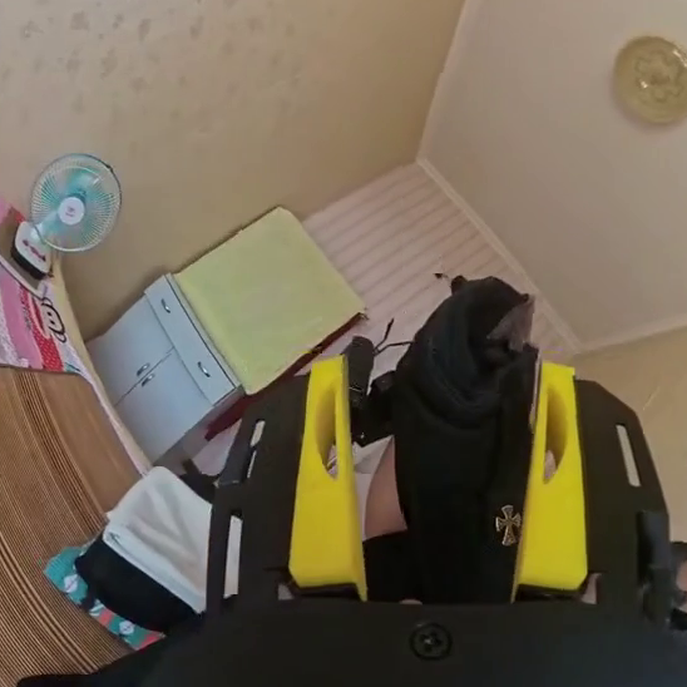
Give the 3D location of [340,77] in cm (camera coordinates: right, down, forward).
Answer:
(-11.0, -137.9, 158.4)

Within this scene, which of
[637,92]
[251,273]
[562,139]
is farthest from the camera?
[251,273]

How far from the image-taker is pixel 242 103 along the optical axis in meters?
1.424

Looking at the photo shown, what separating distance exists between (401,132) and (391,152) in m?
0.193

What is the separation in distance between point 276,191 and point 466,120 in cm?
134.9

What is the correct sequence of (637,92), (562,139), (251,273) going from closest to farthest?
(637,92)
(562,139)
(251,273)

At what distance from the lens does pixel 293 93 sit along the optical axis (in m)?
1.538

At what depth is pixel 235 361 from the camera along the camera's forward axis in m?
2.057

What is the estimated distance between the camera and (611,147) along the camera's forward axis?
1309 millimetres

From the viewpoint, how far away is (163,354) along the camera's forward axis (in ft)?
6.412

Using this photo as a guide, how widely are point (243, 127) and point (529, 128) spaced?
1.590 metres

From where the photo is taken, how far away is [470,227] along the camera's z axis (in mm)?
2667

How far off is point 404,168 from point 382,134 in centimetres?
56.2

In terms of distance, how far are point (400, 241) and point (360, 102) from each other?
42.10 inches

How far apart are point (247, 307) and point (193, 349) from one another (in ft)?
1.311

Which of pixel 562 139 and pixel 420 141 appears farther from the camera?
pixel 420 141

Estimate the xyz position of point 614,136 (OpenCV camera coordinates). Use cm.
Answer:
(128.4, -111.9, 125.2)

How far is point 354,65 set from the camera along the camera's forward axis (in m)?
1.552

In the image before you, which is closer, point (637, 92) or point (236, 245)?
point (637, 92)

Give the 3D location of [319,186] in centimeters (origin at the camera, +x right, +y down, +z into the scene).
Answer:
(-21.3, -107.8, 236.3)

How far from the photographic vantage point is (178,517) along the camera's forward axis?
653 mm

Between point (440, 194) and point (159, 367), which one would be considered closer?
point (159, 367)

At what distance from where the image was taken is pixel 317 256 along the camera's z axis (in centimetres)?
224.5
